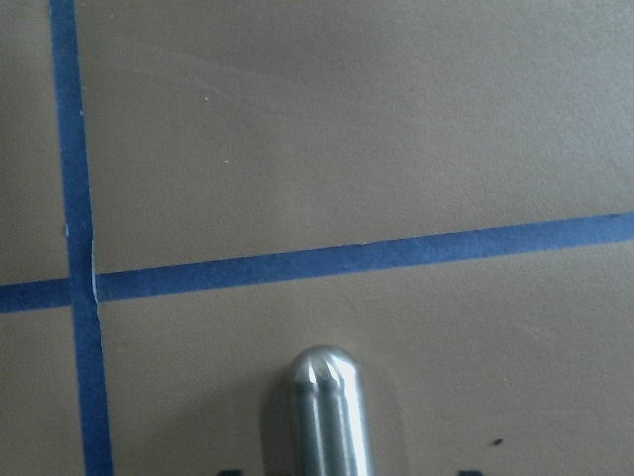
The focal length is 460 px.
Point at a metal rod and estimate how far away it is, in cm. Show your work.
Pixel: (329, 407)
Edge pixels: (294, 418), (363, 408)
Size in the image = sqrt((363 - 294)^2 + (418 - 408)^2) = 70 px
Actual size ≈ 2.3 cm
Depth = focal length * actual size / size in the image = 460 * 2.3 / 70 = 15.1 cm
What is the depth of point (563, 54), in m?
0.17
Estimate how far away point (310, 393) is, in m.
0.14
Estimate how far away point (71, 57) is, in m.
0.17
